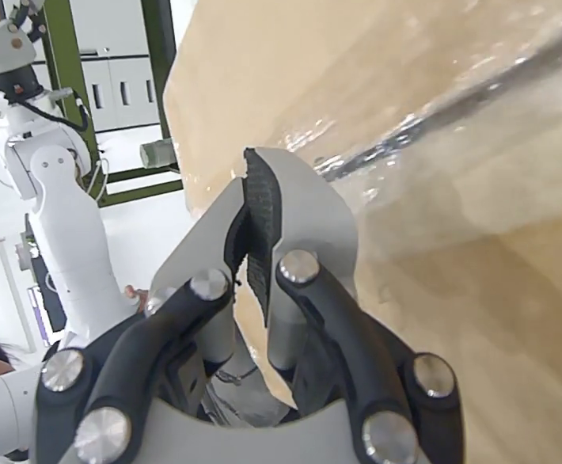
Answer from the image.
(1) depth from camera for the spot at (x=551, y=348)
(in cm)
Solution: It's about 10.1 cm away.
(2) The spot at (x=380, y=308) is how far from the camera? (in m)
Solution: Close to 0.152 m.
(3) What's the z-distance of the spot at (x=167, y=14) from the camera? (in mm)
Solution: Its depth is about 1013 mm.
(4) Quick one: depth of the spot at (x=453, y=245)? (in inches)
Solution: Depth: 4.5 in.
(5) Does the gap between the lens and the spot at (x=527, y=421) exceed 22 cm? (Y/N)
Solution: N
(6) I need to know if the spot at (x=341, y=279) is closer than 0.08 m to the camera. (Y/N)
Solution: N
